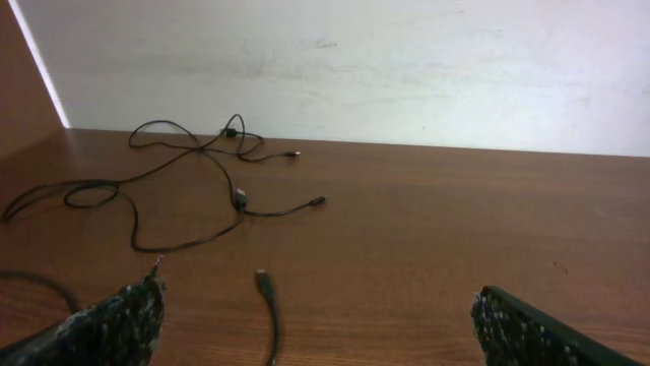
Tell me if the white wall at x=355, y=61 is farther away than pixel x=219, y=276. Yep
